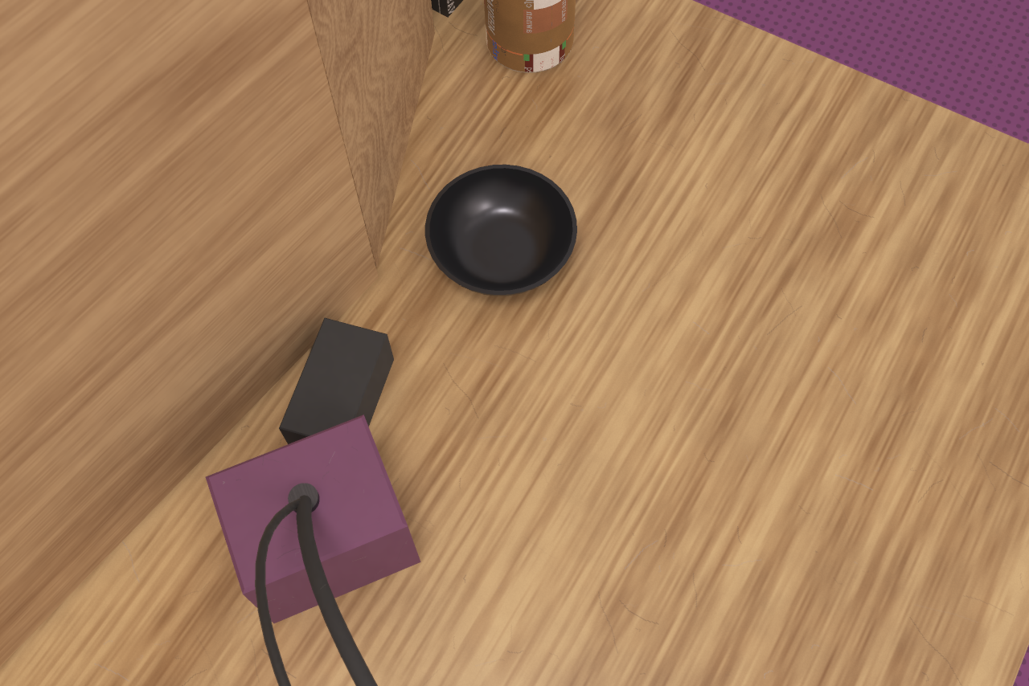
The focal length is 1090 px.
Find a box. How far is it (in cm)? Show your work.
Location: (338, 380)
Edges: (301, 374), (376, 405)
Apparent span = √((376 - 301)² + (405 - 374)²) = 81 px
Real span ≈ 5.1 cm
Depth = focal length × real span / apparent span = 1090 × 5.1 / 81 = 68.6 cm
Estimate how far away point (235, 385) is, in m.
0.664
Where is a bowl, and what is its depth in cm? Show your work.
Location: (501, 230)
Edges: (425, 230), (576, 230)
Apparent span = 576 - 425 = 151 px
Real span ≈ 10.0 cm
Depth = focal length × real span / apparent span = 1090 × 10.0 / 151 = 72.2 cm
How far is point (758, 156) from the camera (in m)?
0.781
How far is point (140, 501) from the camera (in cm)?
65.2
